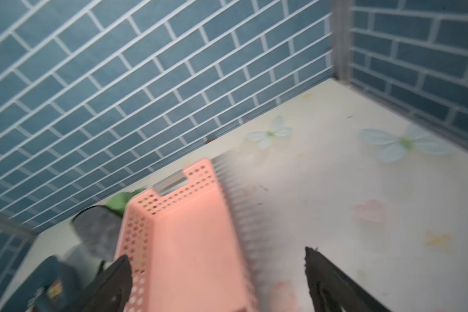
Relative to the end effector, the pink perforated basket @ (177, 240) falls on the left.
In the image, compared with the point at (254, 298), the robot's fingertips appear higher.
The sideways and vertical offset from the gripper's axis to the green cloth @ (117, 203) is 23.9 cm left and 19.9 cm down.
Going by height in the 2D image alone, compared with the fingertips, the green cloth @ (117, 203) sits higher.
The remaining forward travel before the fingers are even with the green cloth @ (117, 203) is 27.8 cm.
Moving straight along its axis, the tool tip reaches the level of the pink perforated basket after 20.8 cm.
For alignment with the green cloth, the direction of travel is left.
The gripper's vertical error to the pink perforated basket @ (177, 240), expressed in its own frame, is 23.2 cm down.
